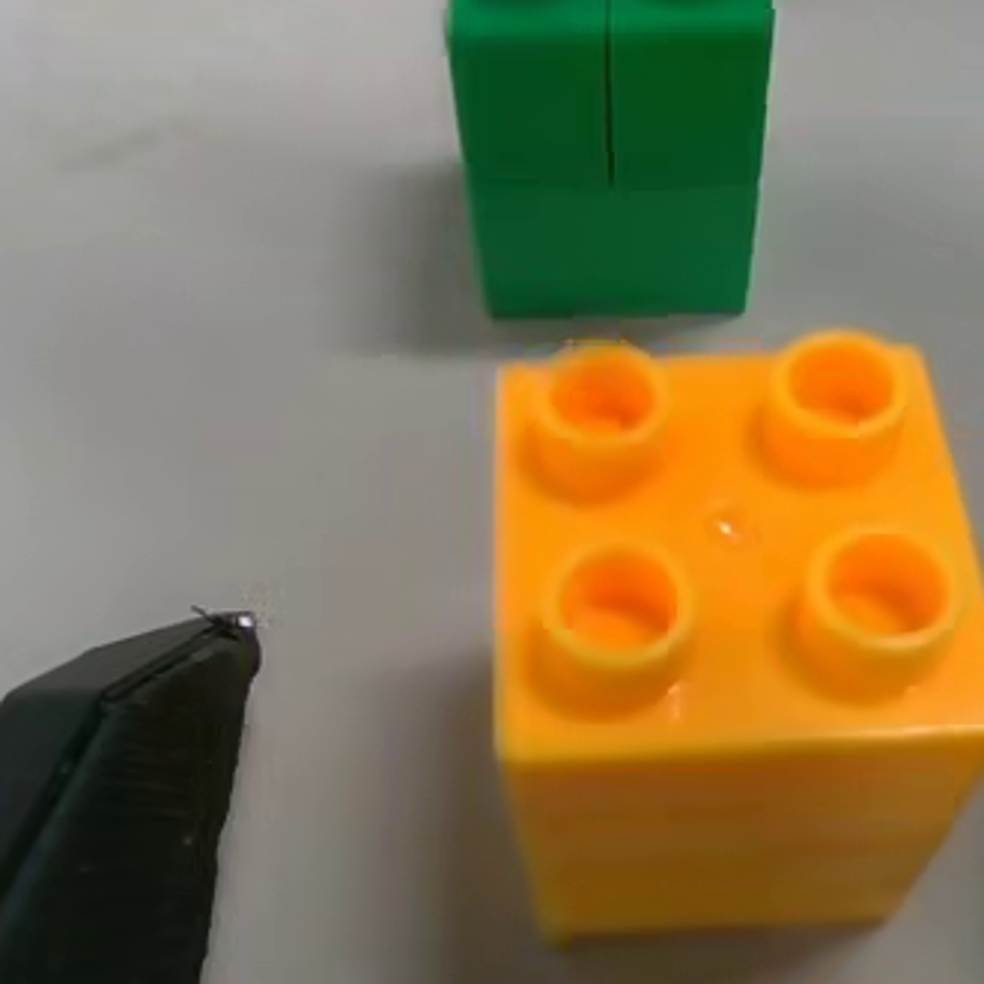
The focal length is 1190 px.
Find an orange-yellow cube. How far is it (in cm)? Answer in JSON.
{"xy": [755, 702], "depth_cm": 7.4}
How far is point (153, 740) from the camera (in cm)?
7.9
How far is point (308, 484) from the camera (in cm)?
12.3
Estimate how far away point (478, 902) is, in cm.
9.8
